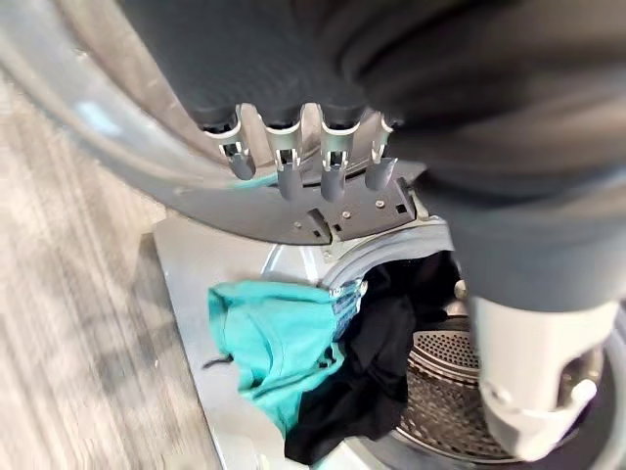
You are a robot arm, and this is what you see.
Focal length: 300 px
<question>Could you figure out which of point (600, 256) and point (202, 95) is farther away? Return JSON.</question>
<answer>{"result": "point (202, 95)"}</answer>
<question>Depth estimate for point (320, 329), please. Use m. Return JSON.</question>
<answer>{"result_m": 0.383}</answer>
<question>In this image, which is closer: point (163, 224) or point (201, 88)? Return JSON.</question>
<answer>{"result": "point (201, 88)"}</answer>
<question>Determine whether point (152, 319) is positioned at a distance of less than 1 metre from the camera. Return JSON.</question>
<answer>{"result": true}</answer>
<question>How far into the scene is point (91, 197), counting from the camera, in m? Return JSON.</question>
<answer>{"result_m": 0.422}</answer>
